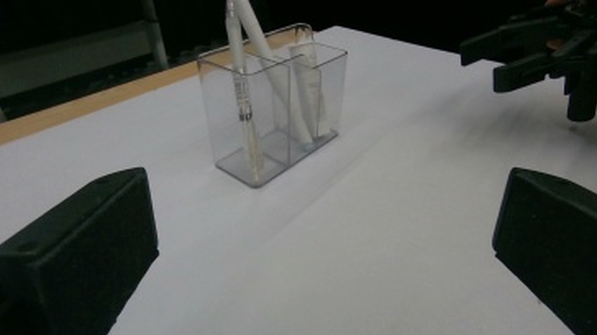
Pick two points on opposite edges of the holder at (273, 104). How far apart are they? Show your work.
Actual span ≈ 13.4 cm
Opposite edges: (208, 127), (343, 84)
Span in pixels = √((343 − 208)² + (127 − 84)²) = 142 px
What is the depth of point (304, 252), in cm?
25.6
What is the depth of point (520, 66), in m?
0.30
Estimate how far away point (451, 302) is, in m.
0.22
